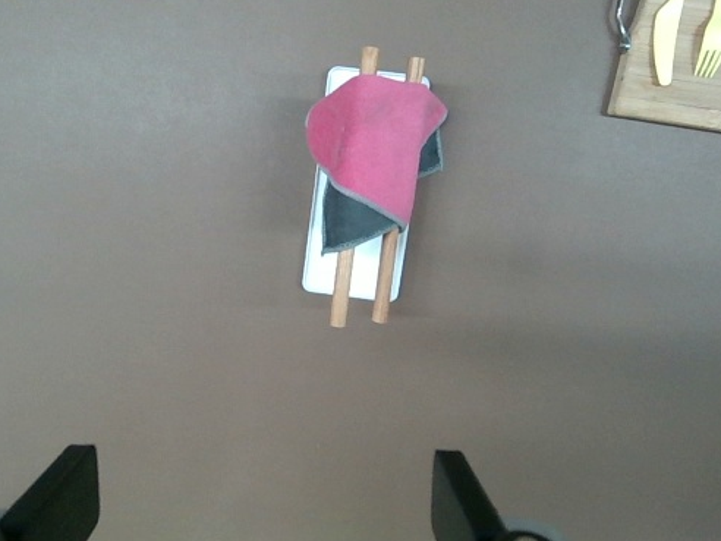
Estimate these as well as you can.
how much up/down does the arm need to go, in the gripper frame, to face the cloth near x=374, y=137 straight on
143 millimetres up
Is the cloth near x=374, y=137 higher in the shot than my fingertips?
yes
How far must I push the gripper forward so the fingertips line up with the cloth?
around 326 millimetres
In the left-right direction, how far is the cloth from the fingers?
70 millimetres to the right
